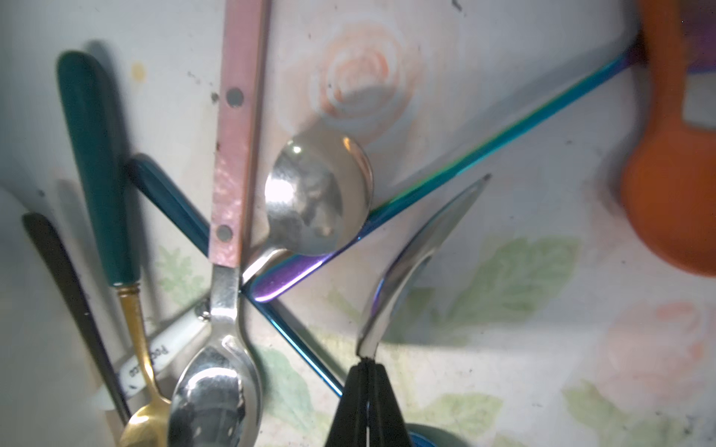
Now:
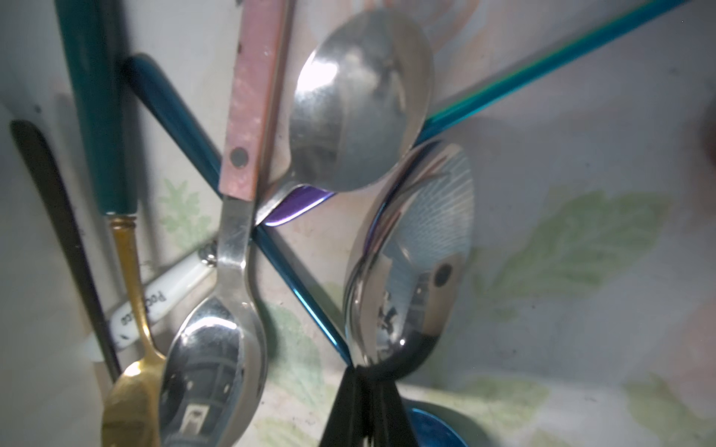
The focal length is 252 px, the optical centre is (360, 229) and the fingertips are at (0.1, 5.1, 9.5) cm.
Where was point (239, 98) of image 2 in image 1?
[221, 185]
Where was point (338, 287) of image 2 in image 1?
[319, 327]
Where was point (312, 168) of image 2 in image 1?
[287, 236]
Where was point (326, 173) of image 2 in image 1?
[298, 239]
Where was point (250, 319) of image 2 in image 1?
[243, 363]
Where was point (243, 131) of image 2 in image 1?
[226, 211]
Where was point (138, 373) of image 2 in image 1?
[146, 417]
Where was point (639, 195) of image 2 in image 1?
[555, 238]
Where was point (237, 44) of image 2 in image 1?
[216, 141]
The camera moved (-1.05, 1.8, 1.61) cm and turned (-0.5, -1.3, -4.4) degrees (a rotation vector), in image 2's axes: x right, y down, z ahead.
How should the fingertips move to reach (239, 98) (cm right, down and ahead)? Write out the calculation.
In image 1: (221, 185)
Lens distortion: small
With the camera's turn undone = (221, 185) rotated by (0.5, 1.3, 4.4) degrees = (232, 173)
Disparity in y = 173 - 98 = 75 px
Pixels from centre = 173 - 229 = -56 px
Depth = (focal length * move down - pixels from centre * move ahead) / disparity = (252 * 1.8 - (-56) * 1.61) / 75 = (453.6 - (-90.16)) / 75 = 543.76 / 75 = 7.3 cm
Right of the camera ≈ -3.5 cm
Down from the camera ≈ -3.5 cm
From the fingertips = (right, down, depth) - fingertips = (-3.5, -3.5, 7.3) - (0.1, 5.1, 9.5) = (-3.6, -8.6, -2.2) cm
Is that point where the fingertips would close? no
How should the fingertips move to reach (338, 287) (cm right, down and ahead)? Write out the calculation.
In image 1: (319, 327)
Lens distortion: small, but non-square pixels can throw off triangulation
Estimated depth ≈ 9.6 cm
Right of the camera ≈ -0.8 cm
Down from the camera ≈ 2.0 cm
From the fingertips = (right, down, depth) - fingertips = (-0.8, 2.0, 9.6) - (0.1, 5.1, 9.5) = (-0.9, -3.1, 0.1) cm
Is that point where the fingertips would close? no
